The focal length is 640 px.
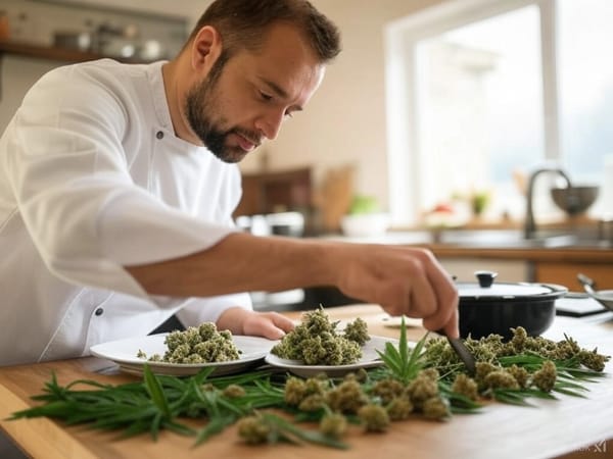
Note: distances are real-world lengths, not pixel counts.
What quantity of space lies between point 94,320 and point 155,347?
32 centimetres

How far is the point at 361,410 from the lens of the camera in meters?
0.70

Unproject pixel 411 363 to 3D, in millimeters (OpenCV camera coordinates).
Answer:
(137, 176, 837)

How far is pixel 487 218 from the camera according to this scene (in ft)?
12.9

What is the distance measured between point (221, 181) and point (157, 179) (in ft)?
0.97

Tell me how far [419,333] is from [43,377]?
76cm

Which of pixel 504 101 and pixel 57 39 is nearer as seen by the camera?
pixel 504 101

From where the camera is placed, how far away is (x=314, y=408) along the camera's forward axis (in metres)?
0.73

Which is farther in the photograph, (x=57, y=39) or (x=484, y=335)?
(x=57, y=39)

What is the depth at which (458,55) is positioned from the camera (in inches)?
168

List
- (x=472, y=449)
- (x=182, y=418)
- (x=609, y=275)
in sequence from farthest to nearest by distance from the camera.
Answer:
(x=609, y=275) → (x=182, y=418) → (x=472, y=449)

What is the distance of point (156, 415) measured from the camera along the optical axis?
28.8 inches

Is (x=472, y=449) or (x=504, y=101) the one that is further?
(x=504, y=101)

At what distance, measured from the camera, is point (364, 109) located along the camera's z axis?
4613 mm

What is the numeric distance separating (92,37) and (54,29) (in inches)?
11.3

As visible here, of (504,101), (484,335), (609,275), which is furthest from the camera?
(504,101)

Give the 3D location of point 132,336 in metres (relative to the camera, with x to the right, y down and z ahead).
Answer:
(-0.41, 0.25, 1.51)

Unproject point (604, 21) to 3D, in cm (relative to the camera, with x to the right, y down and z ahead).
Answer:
(160, -111, 342)

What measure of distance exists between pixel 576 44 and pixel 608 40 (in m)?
0.19

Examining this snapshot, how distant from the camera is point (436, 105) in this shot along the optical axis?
4.45 m

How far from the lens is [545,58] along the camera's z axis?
12.0ft

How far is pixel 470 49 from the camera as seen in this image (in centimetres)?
416

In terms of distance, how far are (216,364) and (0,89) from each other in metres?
4.64
